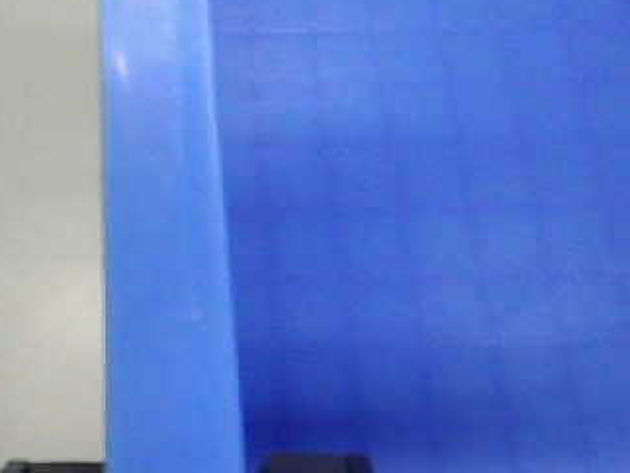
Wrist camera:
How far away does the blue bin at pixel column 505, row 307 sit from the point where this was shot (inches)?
11.7 inches.
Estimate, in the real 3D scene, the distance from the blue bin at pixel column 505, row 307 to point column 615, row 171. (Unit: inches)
2.4 inches.
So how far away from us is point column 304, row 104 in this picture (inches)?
12.4 inches.
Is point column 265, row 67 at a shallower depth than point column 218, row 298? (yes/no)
No.
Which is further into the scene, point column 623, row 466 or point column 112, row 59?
Point column 623, row 466.
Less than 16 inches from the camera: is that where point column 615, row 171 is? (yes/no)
Yes.
